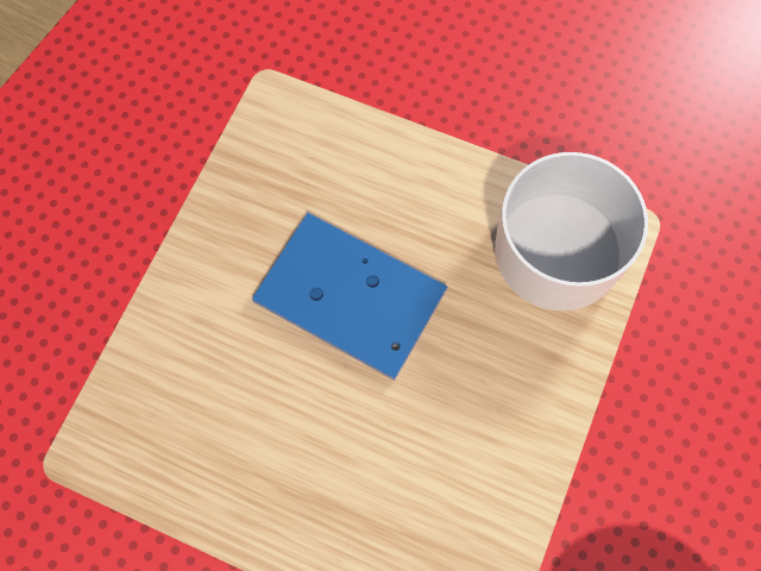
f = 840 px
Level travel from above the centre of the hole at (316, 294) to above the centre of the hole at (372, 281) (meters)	0.044
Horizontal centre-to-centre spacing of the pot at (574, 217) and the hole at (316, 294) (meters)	0.192
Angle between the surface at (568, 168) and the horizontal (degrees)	89
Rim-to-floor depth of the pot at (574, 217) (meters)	0.064
